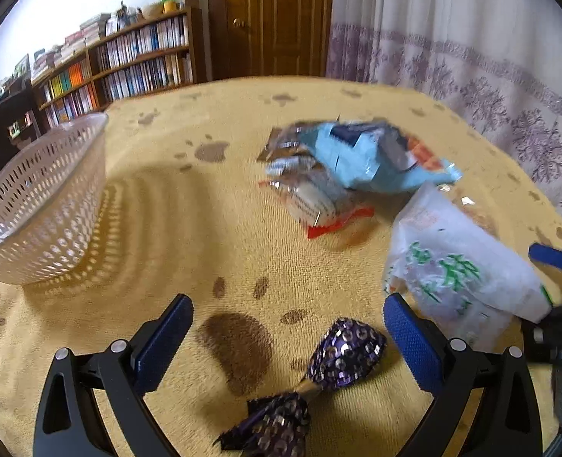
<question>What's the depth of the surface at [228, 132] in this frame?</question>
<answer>Maybe 26.0 centimetres.</answer>
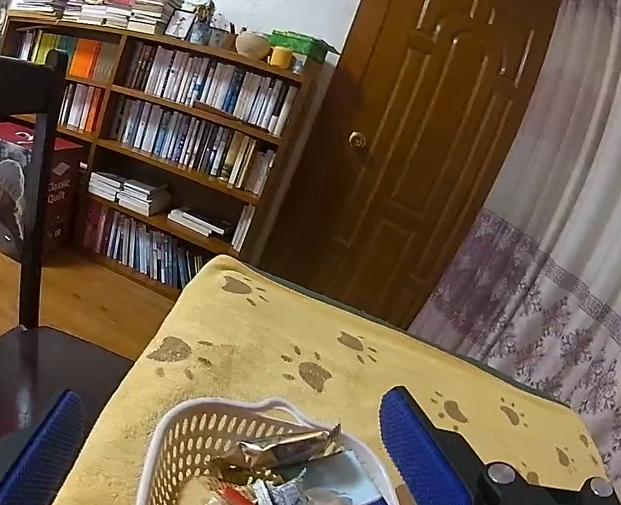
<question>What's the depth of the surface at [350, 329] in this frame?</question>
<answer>Maybe 55.4 centimetres.</answer>
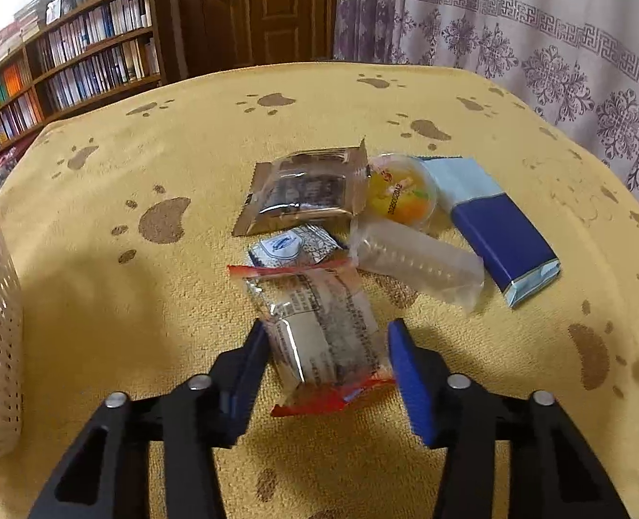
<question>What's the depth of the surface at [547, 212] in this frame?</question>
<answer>Maybe 19.1 centimetres.</answer>
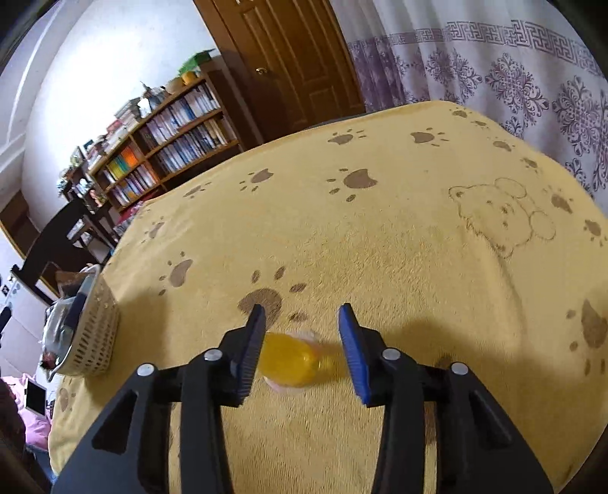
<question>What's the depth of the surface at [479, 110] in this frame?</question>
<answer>Maybe 35.3 centimetres.</answer>
